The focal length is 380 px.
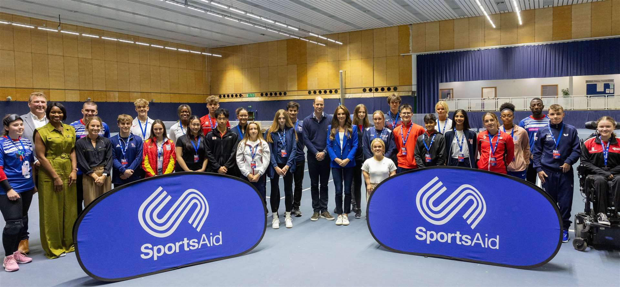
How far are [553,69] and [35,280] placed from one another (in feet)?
76.4

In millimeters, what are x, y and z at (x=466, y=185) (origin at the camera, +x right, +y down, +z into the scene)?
(1551, 422, 3729)

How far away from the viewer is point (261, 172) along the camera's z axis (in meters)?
5.19

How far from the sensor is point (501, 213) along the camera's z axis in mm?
3598

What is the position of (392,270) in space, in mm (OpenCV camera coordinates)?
(801, 1238, 3656)

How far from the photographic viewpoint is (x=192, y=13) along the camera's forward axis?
20062 millimetres

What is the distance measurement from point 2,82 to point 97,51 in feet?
17.9

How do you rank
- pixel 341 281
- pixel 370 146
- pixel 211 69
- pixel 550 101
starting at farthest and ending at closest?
pixel 211 69 → pixel 550 101 → pixel 370 146 → pixel 341 281

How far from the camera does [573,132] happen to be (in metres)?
4.68

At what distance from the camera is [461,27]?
21922 mm

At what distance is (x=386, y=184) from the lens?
4.09 metres

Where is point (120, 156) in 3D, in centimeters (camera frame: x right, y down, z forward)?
(-240, 17, 475)

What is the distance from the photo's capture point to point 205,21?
2178 cm

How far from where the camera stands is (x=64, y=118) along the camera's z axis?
4.38m

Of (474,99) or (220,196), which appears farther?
(474,99)

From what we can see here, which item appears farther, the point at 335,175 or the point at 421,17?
the point at 421,17

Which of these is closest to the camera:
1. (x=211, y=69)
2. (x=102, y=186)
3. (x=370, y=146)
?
(x=102, y=186)

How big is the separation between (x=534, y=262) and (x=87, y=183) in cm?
486

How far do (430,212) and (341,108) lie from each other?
227cm

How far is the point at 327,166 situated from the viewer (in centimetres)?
579

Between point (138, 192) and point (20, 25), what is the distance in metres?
22.7

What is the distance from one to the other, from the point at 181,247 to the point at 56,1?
19424 millimetres

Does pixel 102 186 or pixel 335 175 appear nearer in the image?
pixel 102 186
